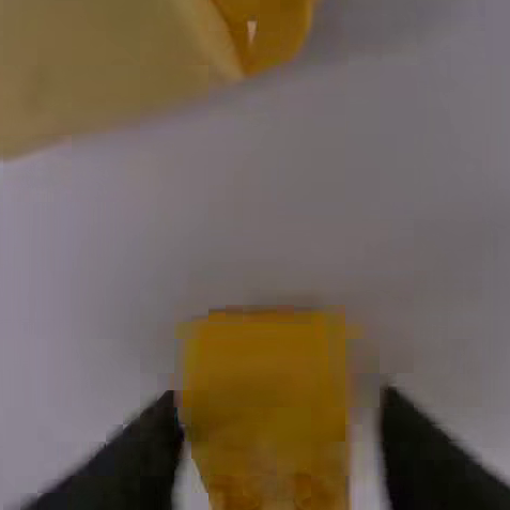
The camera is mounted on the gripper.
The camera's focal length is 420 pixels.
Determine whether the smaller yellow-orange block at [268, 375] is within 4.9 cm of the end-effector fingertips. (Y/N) Y
